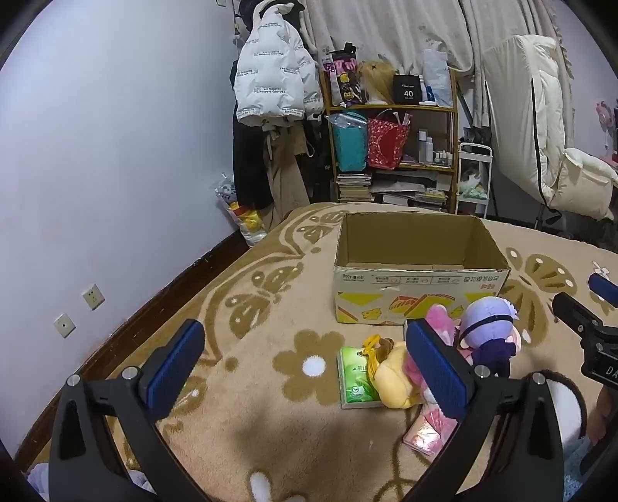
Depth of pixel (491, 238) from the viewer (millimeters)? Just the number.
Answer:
285
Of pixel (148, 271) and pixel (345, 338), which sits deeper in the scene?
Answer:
pixel (148, 271)
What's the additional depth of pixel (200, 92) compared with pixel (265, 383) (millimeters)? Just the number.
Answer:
737
